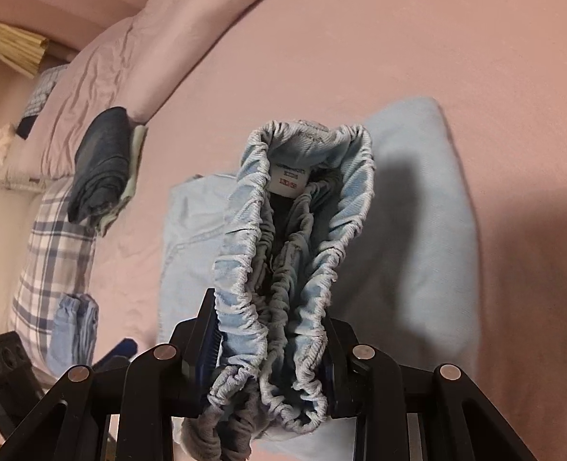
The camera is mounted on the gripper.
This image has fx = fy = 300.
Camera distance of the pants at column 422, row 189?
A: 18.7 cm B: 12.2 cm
B
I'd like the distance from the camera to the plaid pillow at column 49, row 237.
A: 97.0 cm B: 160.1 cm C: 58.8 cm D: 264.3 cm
C
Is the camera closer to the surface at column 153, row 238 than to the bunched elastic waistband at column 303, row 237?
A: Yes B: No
B
